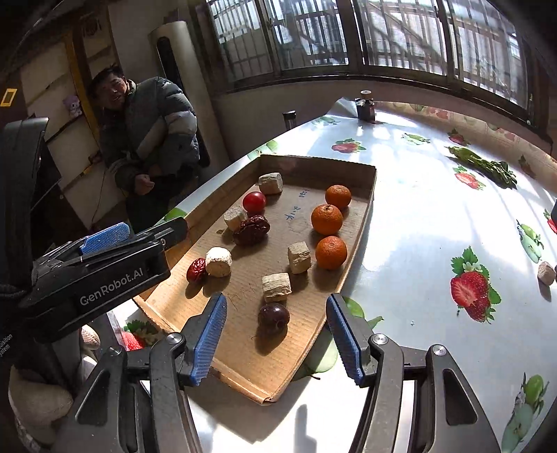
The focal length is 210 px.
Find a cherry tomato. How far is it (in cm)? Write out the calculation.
Pixel: (254, 202)
Opposite edges: (242, 203), (266, 201)
Span in the image = √((266 − 242)² + (203 − 201)²) = 24 px
Actual span ≈ 3.2 cm
Distance = focal length × actual span ÷ span in the image = 210 × 3.2 ÷ 24 = 28.0 cm
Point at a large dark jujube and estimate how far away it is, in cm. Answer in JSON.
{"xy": [251, 229], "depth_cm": 23.7}
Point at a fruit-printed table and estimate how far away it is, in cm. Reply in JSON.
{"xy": [417, 216], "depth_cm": 23.0}
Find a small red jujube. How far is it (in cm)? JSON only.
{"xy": [196, 269], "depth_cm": 21.6}
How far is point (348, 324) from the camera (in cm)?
8.2
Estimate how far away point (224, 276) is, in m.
0.224
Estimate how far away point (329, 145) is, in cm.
42.8
